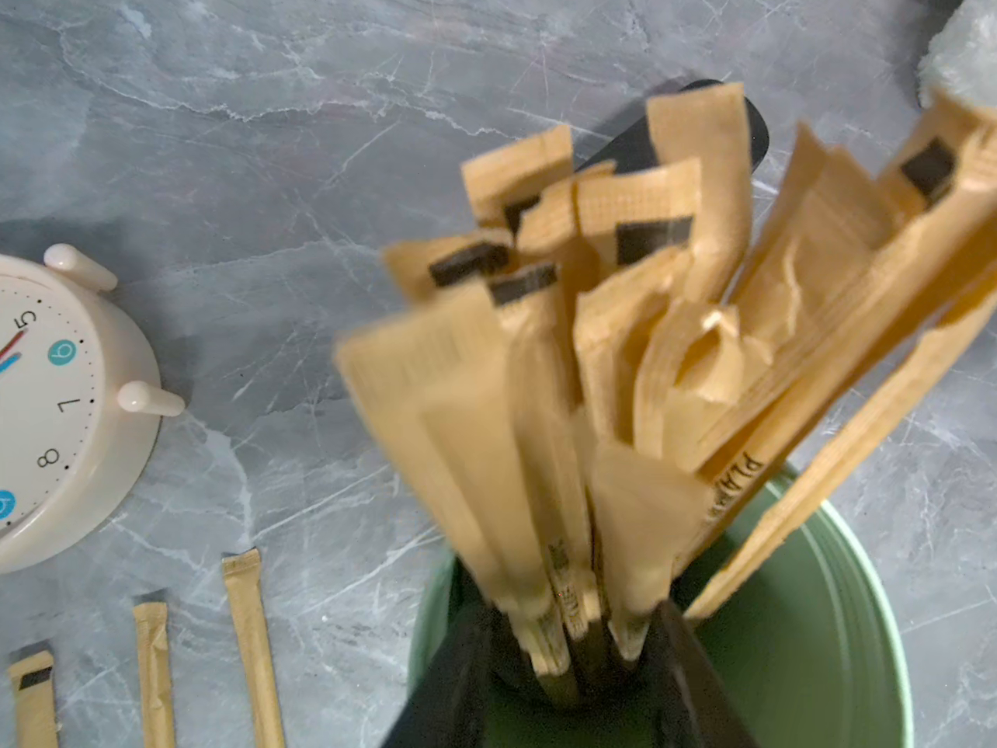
How should I move, left or right, to get my gripper in line with the cream round clock?
Left
From the tips of the fingers, how far forward along the approach axis is the cream round clock, in mm?
115 millimetres
